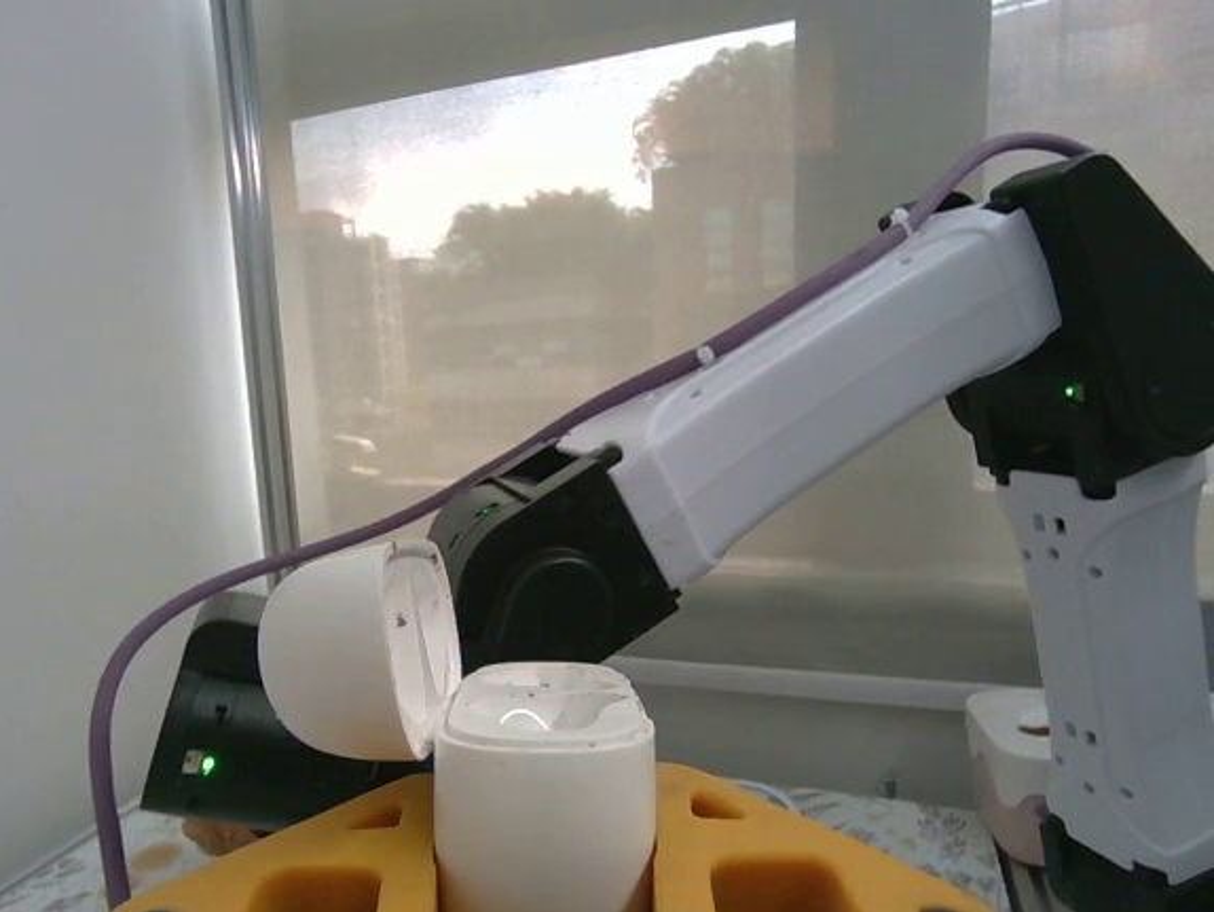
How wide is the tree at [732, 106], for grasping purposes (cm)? 8.2 centimetres.
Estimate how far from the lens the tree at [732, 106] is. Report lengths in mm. 759 millimetres.
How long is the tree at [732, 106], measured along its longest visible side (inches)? 5.6 inches.
